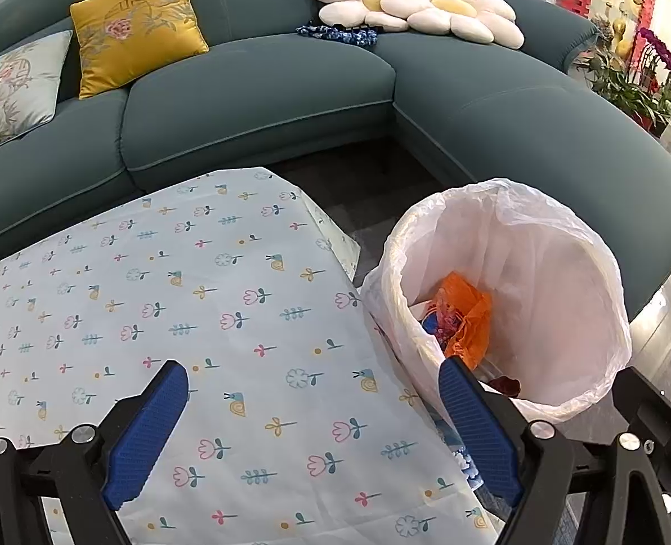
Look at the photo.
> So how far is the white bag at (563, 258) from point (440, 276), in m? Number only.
0.158
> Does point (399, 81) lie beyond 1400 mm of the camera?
No.
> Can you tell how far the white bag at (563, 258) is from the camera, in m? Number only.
0.324
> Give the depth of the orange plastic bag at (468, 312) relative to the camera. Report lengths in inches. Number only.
16.5
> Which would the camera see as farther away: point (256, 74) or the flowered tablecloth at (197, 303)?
point (256, 74)
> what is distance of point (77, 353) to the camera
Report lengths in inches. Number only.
9.9
